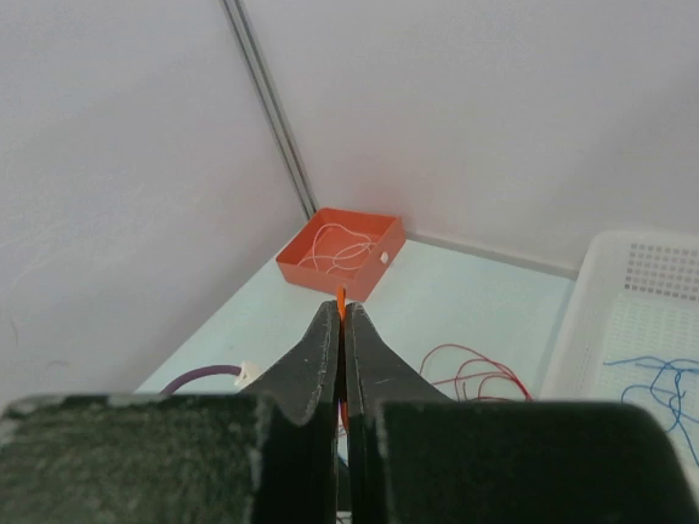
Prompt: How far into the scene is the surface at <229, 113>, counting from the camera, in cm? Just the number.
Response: 92.4

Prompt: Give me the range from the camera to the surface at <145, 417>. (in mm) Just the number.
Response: 33

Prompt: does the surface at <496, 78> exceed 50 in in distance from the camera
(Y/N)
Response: N

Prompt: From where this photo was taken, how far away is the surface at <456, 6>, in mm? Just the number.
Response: 632

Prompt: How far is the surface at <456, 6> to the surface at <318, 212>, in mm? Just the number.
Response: 510

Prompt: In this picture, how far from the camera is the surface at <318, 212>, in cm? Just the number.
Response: 103.0

